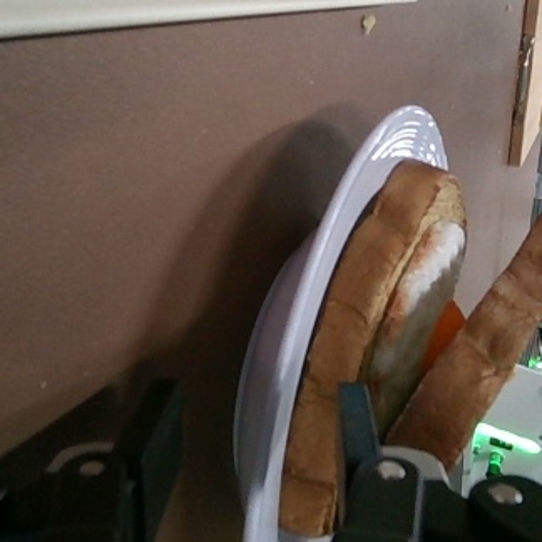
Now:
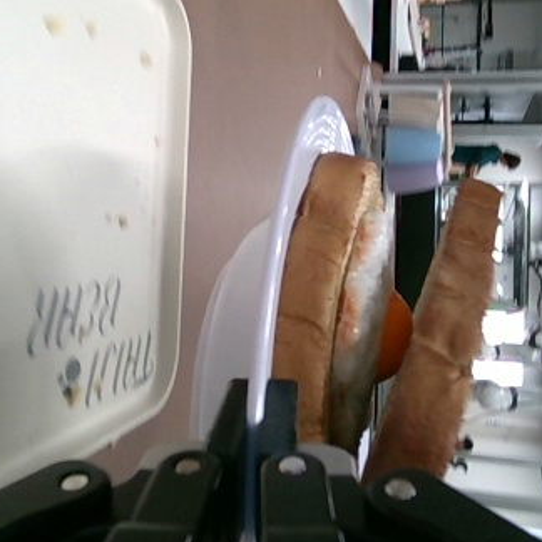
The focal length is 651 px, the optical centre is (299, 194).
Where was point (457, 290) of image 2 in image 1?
moved
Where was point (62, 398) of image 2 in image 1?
out of view
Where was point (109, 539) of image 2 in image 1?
on the gripper
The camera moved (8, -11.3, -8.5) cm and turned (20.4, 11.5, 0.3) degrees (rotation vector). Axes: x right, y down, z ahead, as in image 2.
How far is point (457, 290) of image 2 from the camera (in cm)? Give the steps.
Match in image 1: it moved, so can't triangulate
Depth ≈ 20.0 cm
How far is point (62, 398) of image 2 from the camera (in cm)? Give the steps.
Match in image 1: out of view, so can't triangulate
Depth ≈ 32.2 cm
